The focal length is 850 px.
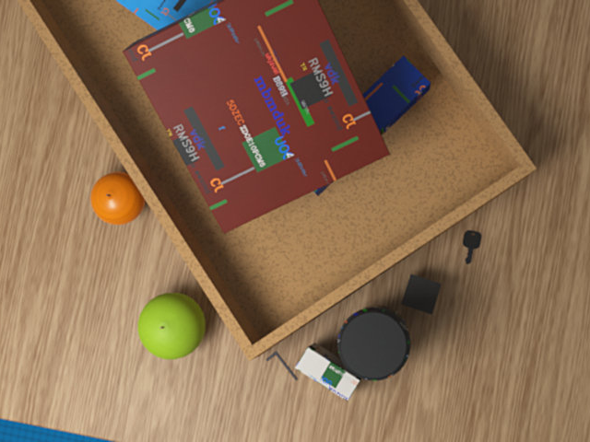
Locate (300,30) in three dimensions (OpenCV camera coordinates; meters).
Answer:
(0.005, -0.203, 0.913)

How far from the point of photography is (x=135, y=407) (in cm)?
108.6

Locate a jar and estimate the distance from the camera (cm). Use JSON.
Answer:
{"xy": [374, 343], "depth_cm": 91.4}

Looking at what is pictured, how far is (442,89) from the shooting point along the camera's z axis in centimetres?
106.6

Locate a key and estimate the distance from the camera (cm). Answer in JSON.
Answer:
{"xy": [471, 243], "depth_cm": 104.6}

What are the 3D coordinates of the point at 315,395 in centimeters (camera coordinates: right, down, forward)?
(2.6, 21.6, 105.9)

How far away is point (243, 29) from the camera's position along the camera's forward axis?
0.911m

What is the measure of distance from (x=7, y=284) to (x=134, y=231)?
7.04 inches

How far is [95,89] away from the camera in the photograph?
1.096 m

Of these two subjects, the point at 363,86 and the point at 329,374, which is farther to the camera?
the point at 363,86

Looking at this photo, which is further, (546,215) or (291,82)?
(546,215)

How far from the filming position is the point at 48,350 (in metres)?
1.105

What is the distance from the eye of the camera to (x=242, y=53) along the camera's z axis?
3.015 feet

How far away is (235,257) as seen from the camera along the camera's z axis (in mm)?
1082

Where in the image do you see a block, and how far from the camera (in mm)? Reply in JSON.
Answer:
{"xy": [421, 294], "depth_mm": 1015}

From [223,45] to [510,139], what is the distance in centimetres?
34.4

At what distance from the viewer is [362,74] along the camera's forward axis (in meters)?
1.080

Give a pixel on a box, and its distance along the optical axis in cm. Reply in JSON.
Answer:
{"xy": [327, 371], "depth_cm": 97.7}

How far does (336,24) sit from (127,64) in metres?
0.275

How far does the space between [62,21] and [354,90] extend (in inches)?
17.21
